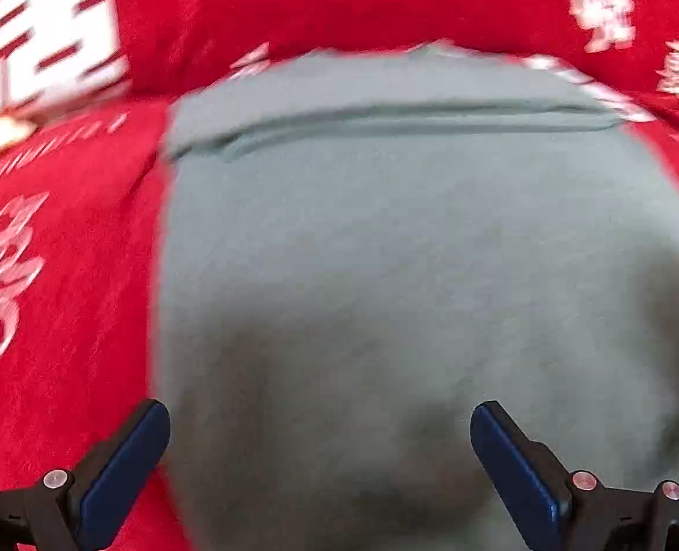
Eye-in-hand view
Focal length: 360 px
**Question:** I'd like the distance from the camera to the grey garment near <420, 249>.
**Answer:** 174 mm

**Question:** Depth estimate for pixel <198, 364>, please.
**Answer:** 142 mm

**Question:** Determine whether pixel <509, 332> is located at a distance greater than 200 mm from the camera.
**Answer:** nope

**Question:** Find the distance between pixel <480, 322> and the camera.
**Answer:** 152 mm

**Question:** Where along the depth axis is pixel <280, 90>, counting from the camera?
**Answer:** 285 mm

